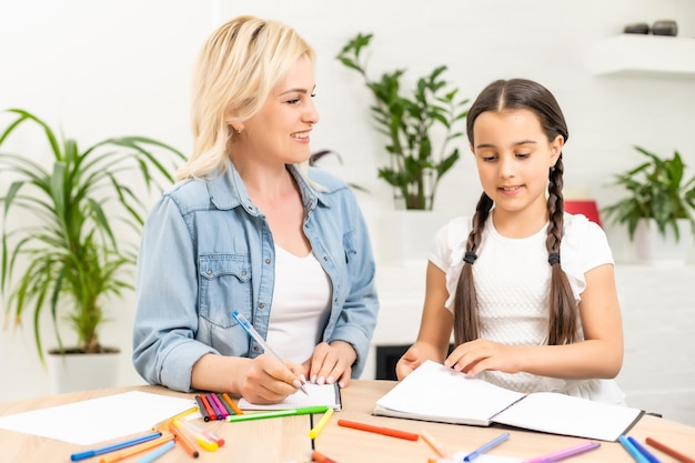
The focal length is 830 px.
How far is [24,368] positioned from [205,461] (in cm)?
215

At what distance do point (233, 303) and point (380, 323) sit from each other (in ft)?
4.61

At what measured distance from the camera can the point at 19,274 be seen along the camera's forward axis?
293cm

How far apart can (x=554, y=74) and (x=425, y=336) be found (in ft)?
6.81

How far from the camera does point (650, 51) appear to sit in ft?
10.9

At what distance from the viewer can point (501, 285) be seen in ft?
5.25

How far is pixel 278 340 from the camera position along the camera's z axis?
1680 millimetres

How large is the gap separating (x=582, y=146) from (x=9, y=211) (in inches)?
88.9

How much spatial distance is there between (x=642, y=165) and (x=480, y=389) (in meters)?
2.27

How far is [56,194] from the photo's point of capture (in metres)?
2.68

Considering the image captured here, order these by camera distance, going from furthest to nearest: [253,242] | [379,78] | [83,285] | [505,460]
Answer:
[379,78] → [83,285] → [253,242] → [505,460]

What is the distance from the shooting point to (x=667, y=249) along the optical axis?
3.33 metres

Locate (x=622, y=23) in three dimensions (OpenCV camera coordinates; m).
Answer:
(1.16, -0.87, 3.50)

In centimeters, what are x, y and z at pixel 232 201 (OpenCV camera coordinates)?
(-23, -6, 163)

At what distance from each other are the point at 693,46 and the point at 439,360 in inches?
91.9

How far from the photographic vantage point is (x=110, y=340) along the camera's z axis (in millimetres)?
3043

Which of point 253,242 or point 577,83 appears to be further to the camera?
point 577,83

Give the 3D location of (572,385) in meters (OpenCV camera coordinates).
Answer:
(0.41, 0.28, 1.53)

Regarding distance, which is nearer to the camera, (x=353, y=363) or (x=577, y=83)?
(x=353, y=363)

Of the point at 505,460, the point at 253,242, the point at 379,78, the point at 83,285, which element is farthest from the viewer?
the point at 379,78

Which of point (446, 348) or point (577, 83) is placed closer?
point (446, 348)

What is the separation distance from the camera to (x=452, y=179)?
10.9 ft

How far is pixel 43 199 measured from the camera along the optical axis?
9.65 feet
